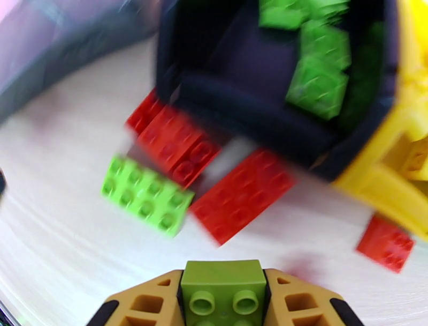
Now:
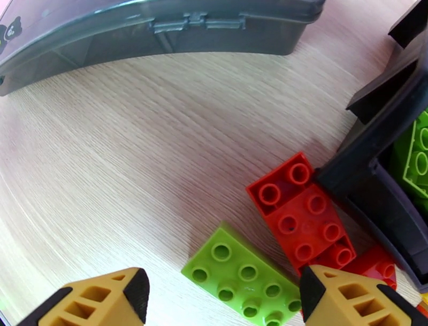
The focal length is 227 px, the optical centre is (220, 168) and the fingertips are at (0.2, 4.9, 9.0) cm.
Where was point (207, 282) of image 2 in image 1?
[111, 194]
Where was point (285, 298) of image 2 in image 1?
[168, 196]
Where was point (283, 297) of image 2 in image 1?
[166, 195]
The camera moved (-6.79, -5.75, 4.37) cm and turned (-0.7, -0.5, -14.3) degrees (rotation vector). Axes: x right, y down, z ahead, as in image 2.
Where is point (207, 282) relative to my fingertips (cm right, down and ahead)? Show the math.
Same point in image 1: (111, 194)
Lens distortion: too large to triangulate
Depth by eye ~ 9.9 cm
Right of the camera ~ -0.6 cm
Down from the camera ~ 5.5 cm
Offset = (right, down, depth) - fingertips = (-0.6, 5.5, 9.9) - (0.2, 4.9, 9.0) = (-0.8, 0.6, 0.9) cm
Between the fingers? maybe
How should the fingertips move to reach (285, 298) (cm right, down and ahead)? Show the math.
Same point in image 1: (168, 196)
Lens distortion: too large to triangulate
Depth by eye ~ 9.5 cm
Right of the camera ~ 3.3 cm
Down from the camera ~ 6.5 cm
Offset = (right, down, depth) - fingertips = (3.3, 6.5, 9.5) - (0.2, 4.9, 9.0) = (3.1, 1.6, 0.5) cm
Between the fingers? maybe
